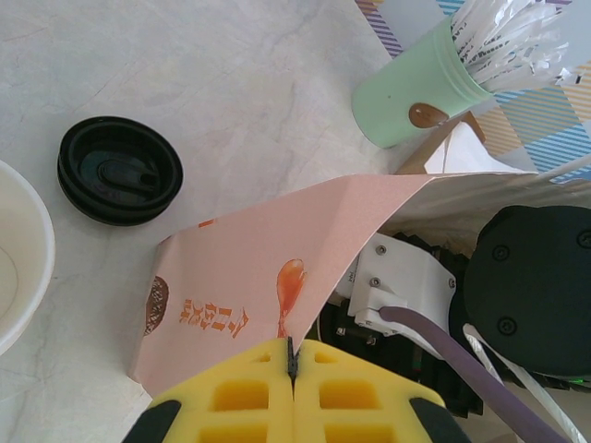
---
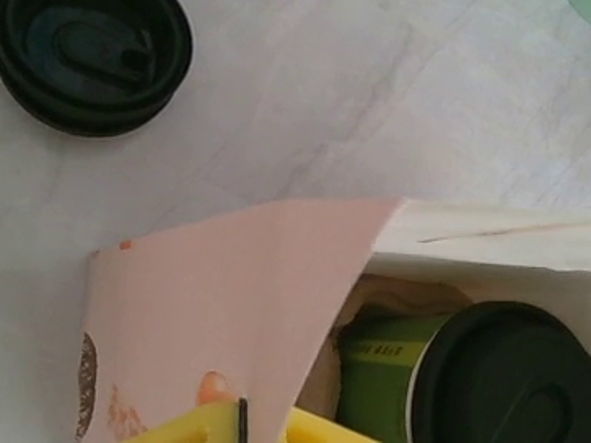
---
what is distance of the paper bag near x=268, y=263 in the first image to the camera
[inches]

~6in

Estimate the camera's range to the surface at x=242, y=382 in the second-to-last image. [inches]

~3in

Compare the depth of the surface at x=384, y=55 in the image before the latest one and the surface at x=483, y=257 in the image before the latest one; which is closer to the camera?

the surface at x=483, y=257 in the image before the latest one

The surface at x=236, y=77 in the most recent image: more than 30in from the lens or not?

no

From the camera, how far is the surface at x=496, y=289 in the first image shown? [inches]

~5in

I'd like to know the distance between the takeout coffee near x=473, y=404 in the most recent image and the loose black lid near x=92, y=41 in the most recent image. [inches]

~9in

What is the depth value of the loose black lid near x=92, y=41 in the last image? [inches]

~12in

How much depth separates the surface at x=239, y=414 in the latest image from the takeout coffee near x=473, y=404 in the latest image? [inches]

~6in

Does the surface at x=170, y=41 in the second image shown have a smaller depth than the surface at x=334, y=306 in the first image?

no

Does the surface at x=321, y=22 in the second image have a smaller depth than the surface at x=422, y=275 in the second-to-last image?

no

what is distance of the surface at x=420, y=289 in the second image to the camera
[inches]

~12in

